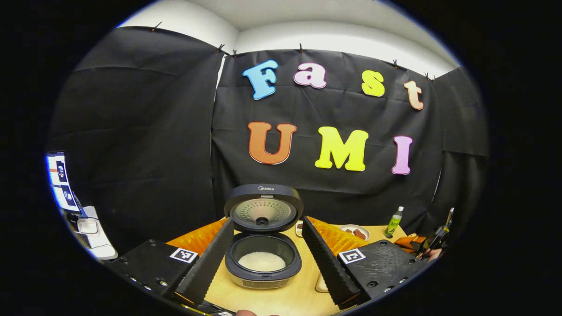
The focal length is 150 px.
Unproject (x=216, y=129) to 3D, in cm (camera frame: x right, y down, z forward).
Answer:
(-44.5, -22.3, 93.2)

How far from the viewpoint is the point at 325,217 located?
87.8cm

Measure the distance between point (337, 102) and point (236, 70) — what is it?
2.570 feet

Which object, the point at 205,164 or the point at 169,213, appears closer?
the point at 169,213

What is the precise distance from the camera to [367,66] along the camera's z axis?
73.0 cm

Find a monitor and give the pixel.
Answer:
(61,180)

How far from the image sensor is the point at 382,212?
0.792m

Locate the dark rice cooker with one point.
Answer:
(262, 270)

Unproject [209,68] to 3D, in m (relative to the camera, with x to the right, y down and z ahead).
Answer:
(-0.498, -0.719, 0.775)

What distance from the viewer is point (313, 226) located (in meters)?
0.123

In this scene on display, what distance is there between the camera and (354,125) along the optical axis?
827 millimetres

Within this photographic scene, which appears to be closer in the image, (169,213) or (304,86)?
(169,213)

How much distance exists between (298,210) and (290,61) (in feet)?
3.455

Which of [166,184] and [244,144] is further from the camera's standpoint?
[244,144]

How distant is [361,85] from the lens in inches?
30.30

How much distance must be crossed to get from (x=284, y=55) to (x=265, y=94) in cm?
40.4

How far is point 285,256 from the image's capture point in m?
0.396

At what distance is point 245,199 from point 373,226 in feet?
2.595

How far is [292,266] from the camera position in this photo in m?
0.299
